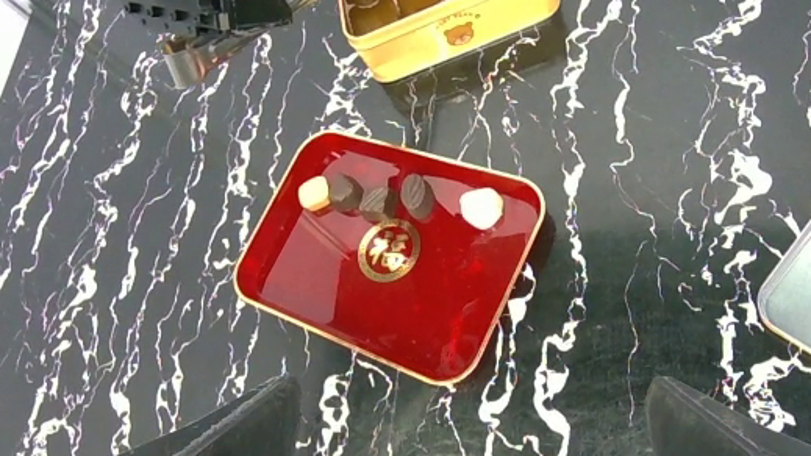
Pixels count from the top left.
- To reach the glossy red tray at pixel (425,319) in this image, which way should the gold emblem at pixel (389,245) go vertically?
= down
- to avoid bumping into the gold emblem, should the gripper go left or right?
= right
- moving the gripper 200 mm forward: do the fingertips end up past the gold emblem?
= No.
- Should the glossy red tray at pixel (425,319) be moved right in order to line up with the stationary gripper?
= Yes.
